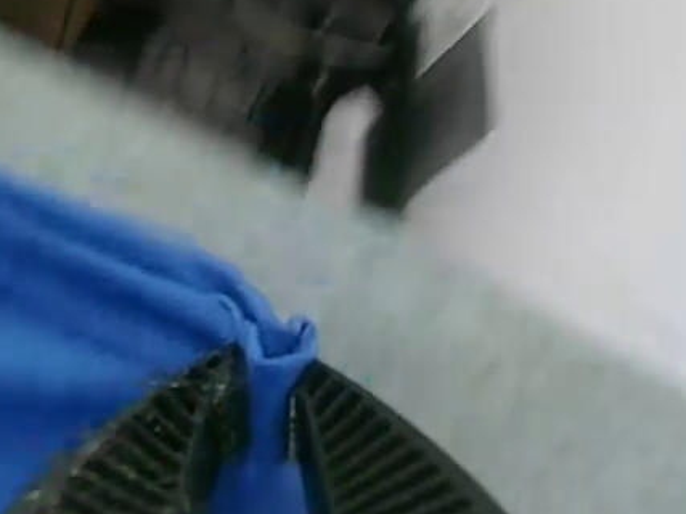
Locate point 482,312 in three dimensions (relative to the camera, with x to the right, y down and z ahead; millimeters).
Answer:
(69, 28, 367)

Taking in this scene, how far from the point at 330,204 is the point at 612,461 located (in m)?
0.19

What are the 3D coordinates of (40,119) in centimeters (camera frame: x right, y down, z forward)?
(-12.3, -5.6, 29.2)

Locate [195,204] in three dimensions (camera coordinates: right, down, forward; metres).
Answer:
(-0.064, -0.022, 0.311)

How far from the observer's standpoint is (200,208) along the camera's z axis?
1.021 ft

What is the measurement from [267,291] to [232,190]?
49 millimetres

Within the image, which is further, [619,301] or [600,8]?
[600,8]

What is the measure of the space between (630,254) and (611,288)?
37 mm

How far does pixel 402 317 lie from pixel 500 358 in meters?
0.06

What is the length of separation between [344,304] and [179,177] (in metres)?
0.09

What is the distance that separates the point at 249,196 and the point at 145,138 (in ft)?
0.17

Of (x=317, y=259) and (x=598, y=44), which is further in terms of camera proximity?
(x=598, y=44)

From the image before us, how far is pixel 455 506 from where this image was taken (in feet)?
0.30

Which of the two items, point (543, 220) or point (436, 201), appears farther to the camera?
point (436, 201)

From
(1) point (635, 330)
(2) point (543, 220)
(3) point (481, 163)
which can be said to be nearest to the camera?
(1) point (635, 330)

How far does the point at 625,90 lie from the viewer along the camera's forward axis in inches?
31.63

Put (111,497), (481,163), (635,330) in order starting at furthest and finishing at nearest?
(481,163) → (635,330) → (111,497)

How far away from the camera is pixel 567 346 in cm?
38.6

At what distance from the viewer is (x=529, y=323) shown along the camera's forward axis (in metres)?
0.38

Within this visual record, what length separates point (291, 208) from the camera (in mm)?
335

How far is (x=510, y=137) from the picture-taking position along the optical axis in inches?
38.11

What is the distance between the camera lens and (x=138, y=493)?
90 mm

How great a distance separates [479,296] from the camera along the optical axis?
1.212 feet
